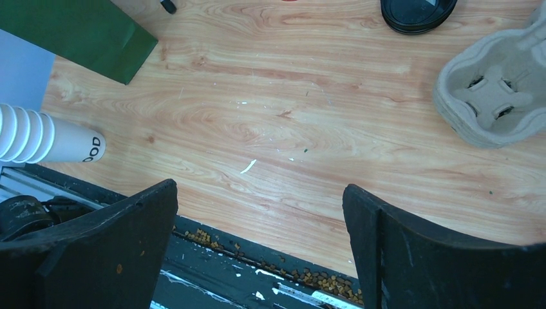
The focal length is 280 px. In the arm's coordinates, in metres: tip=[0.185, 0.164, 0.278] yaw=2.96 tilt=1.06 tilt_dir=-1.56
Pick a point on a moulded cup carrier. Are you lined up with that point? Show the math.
Moulded cup carrier: at (496, 91)
Where the gripper would land, going straight down: (328, 191)
Gap right in the image ~ 0.197 m
Gap up in the image ~ 0.111 m
Image right, in the arm's axes = (cos(yaw), sin(yaw)) = (cos(2.96), sin(2.96)) = (-0.984, 0.181)
Image up, in the arm's axes = (-sin(yaw), cos(yaw)) = (-0.181, -0.984)
Move = gap right * image right + gap up * image up = 0.197 * (-0.984, 0.181) + 0.111 * (-0.181, -0.984) = (-0.214, -0.074) m
Target = tip + move = (0.185, 0.164) + (-0.214, -0.074) = (-0.029, 0.090) m
Distance to move = sqrt((-0.214)**2 + (-0.074)**2) = 0.226 m
Lined up (within 0.02 m)? 0.226 >= 0.02, so no
